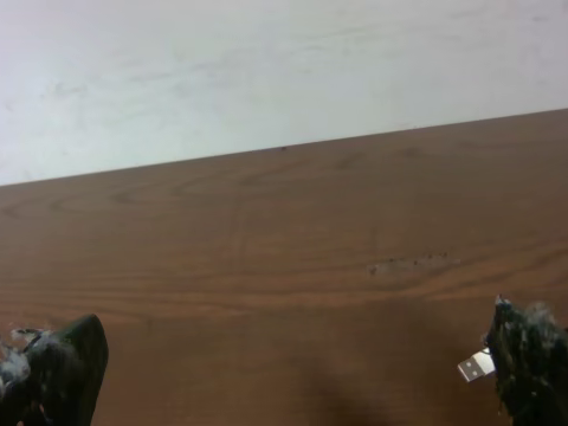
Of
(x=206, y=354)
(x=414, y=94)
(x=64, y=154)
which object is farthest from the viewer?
(x=64, y=154)

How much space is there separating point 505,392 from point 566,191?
0.394 metres

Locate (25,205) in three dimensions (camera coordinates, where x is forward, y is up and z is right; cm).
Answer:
(60.2, 1.2, -40.6)

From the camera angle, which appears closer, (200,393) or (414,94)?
(200,393)

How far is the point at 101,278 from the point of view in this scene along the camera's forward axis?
0.408 m

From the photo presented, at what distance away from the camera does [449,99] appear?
1.782 feet

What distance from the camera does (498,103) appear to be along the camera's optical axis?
54.0 cm

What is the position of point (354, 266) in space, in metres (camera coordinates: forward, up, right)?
(0.355, -0.050, 0.065)

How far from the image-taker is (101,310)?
366 mm

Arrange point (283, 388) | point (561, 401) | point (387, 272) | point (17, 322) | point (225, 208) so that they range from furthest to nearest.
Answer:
point (225, 208)
point (17, 322)
point (387, 272)
point (283, 388)
point (561, 401)

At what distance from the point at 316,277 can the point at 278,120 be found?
304 mm

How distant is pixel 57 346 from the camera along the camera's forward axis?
0.078 meters

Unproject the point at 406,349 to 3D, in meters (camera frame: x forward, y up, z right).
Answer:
(0.275, -0.098, 0.088)

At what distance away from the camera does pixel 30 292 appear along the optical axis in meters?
0.410

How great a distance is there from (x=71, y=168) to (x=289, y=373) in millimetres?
569

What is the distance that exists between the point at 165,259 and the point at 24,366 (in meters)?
0.356

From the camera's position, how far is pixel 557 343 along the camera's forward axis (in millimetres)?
73

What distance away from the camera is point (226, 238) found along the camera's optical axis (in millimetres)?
430

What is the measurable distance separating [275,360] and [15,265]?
0.363 metres

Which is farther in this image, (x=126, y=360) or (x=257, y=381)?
(x=126, y=360)

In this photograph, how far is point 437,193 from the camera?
43.1cm

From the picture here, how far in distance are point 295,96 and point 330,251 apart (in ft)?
0.906

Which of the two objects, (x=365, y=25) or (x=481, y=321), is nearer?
(x=481, y=321)
